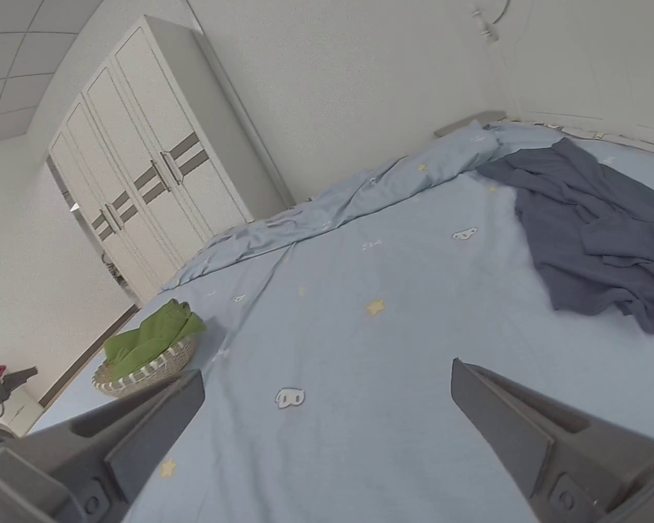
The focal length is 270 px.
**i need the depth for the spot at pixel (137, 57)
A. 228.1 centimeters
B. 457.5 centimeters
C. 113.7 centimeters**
C. 113.7 centimeters

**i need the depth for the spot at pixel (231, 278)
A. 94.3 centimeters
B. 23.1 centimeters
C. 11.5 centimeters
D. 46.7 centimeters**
A. 94.3 centimeters

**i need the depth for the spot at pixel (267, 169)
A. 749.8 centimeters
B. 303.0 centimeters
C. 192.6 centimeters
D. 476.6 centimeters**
C. 192.6 centimeters

